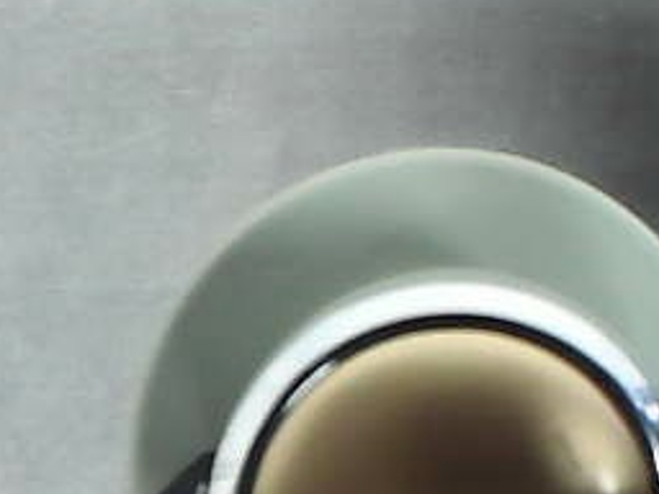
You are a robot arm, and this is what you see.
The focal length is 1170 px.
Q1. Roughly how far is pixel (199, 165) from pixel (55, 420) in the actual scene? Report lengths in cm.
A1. 10.8 cm

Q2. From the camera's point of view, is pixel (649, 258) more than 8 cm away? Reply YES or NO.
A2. YES

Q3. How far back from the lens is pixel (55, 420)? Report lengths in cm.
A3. 45.5 cm

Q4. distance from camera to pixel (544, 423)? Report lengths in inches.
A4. 4.1 in

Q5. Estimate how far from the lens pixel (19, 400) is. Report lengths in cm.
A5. 45.9 cm

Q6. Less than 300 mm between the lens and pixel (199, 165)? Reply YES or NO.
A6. NO

